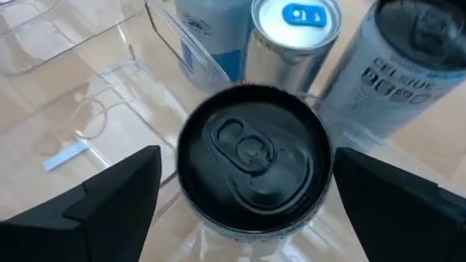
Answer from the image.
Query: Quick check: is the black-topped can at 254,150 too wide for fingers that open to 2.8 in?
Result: no
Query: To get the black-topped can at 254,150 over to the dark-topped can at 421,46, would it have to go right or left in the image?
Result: right
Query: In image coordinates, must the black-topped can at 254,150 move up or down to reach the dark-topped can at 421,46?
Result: up
